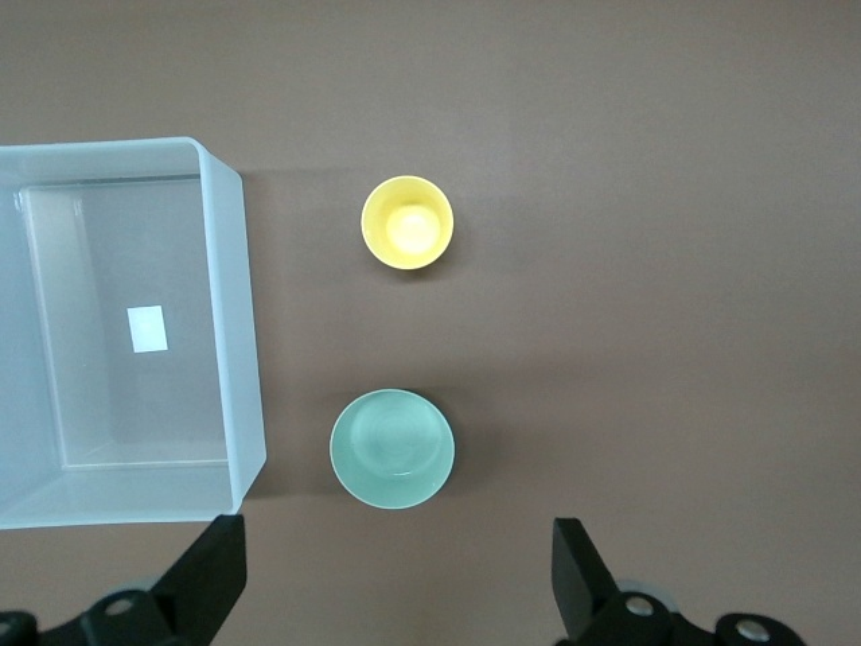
Is the pale mint-green bowl at column 393, row 440 farther from the gripper's fingertips than 78 cm, taking the shortest straight path? Write 1 for yes and 0 for no.
0
Is the yellow cup within 20 cm of the gripper's fingertips, taking the shortest straight path? Write 1 for yes and 0 for no.
0
